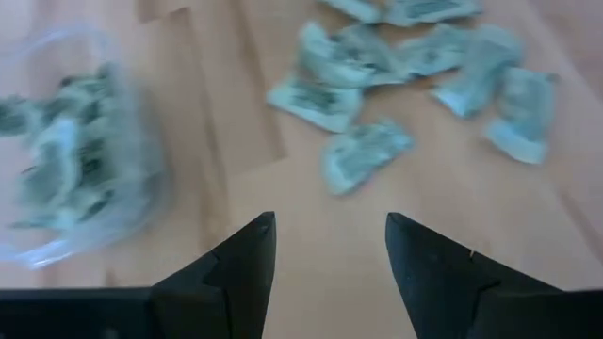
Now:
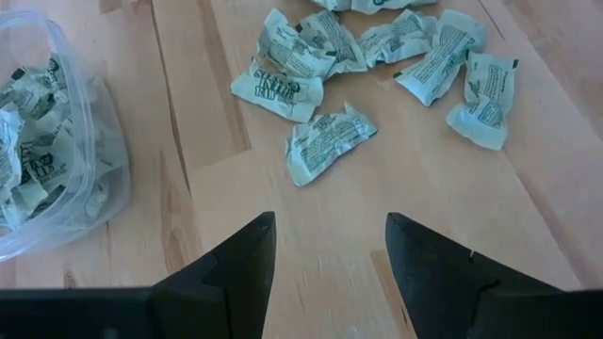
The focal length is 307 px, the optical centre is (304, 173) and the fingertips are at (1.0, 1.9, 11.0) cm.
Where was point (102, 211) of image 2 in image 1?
[143, 215]
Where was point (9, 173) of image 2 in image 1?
[62, 178]
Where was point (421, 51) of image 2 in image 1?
[459, 63]
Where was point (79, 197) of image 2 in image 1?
[127, 201]
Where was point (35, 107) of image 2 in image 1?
[82, 113]
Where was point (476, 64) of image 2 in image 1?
[512, 78]
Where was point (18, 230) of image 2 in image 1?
[70, 231]
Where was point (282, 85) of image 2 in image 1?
[318, 95]
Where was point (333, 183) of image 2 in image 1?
[368, 191]
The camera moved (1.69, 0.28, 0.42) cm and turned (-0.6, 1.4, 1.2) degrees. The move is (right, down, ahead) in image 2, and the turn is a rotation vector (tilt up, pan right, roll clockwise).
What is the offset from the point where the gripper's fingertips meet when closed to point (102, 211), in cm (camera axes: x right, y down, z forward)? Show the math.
Same point in image 1: (143, 215)
Lens distortion: small
With the camera's turn undone = (143, 215) rotated by (0.6, -1.4, -1.2) degrees = (134, 216)
Disparity in x = 134 - 102 = 32 px
Pixels from centre = 134 - 304 = -170 px
Depth = (focal length * move right - pixels from centre * move ahead) / disparity = (307 * 1.69 - (-170) * 0.42) / 32 = (518.83 - (-71.4)) / 32 = 590.23 / 32 = 18.4 cm
Right of the camera ≈ -12.3 cm
Down from the camera ≈ 2.3 cm
From the fingertips = (right, down, depth) - fingertips = (-12.3, 2.3, 18.4) - (1.0, 1.9, 11.0) = (-13.3, 0.4, 7.4) cm
Would the fingertips close on that exact spot? no
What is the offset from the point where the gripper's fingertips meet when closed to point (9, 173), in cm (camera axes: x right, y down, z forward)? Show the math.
Same point in image 1: (62, 178)
Lens distortion: small
With the camera's turn undone = (62, 178) rotated by (0.6, -1.4, -1.2) degrees = (50, 180)
Disparity in x = 50 - 9 = 41 px
Pixels from centre = 50 - 304 = -254 px
Depth = (focal length * move right - pixels from centre * move ahead) / disparity = (307 * 1.69 - (-254) * 0.42) / 41 = (518.83 - (-106.68)) / 41 = 625.51 / 41 = 15.3 cm
Right of the camera ≈ -14.9 cm
Down from the camera ≈ 0.0 cm
From the fingertips = (right, down, depth) - fingertips = (-14.9, 0.0, 15.3) - (1.0, 1.9, 11.0) = (-15.9, -1.9, 4.3) cm
Would the fingertips close on that exact spot? no
